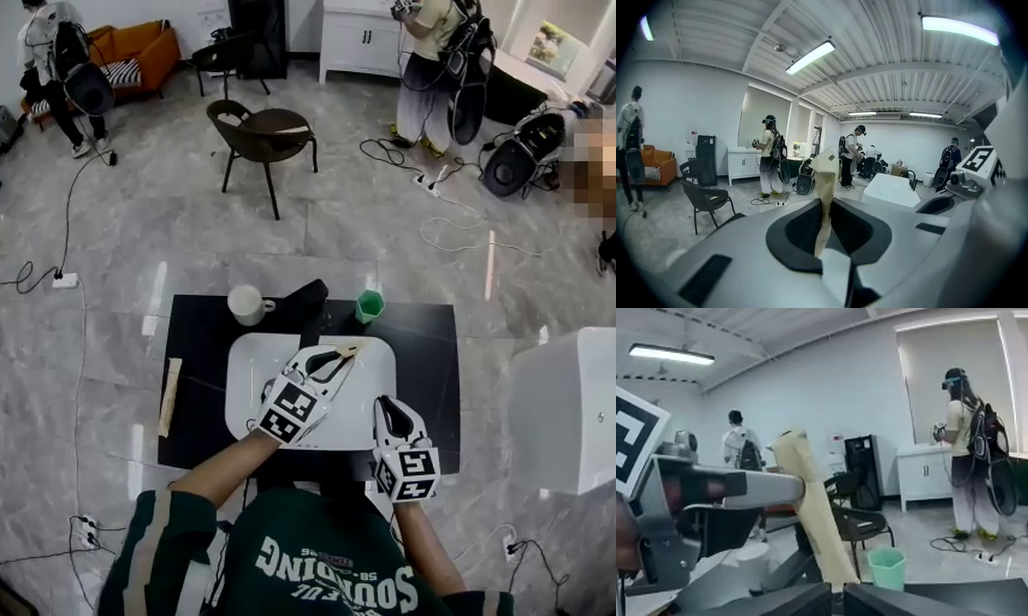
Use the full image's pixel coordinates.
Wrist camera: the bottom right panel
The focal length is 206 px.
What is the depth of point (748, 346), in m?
2.695
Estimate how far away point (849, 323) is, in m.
2.510
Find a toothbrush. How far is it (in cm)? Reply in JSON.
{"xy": [810, 510], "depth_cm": 20.9}
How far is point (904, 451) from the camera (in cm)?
247.0
